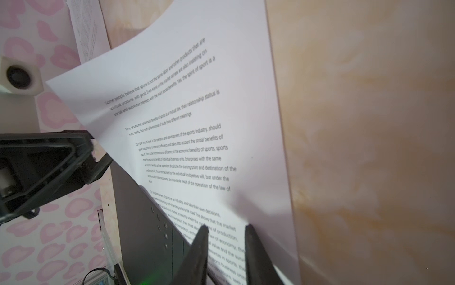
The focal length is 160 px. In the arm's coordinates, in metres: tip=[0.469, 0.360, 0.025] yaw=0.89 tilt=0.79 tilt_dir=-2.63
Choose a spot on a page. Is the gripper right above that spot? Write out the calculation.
Page: pixel (174, 100)
Spot straight below the gripper: (236, 223)
Error right in the image ≈ -0.060 m
Error up in the image ≈ 0.074 m
Image right, in the arm's axes = (cos(yaw), sin(yaw)) = (cos(0.89), sin(0.89)) = (0.629, 0.777)
Image up, in the arm's axes = (-sin(yaw), cos(yaw)) = (-0.777, 0.629)
Move = error right × image right + error up × image up = -0.060 × (0.629, 0.777) + 0.074 × (-0.777, 0.629) = (-0.095, 0.000) m
Goal = tip + move = (0.469, 0.360) + (-0.095, 0.000) = (0.374, 0.360) m
Length of the move = √((-0.095)² + 0.000²) = 0.095 m
Lined up (within 0.02 m)? 0.095 ≥ 0.02, so no
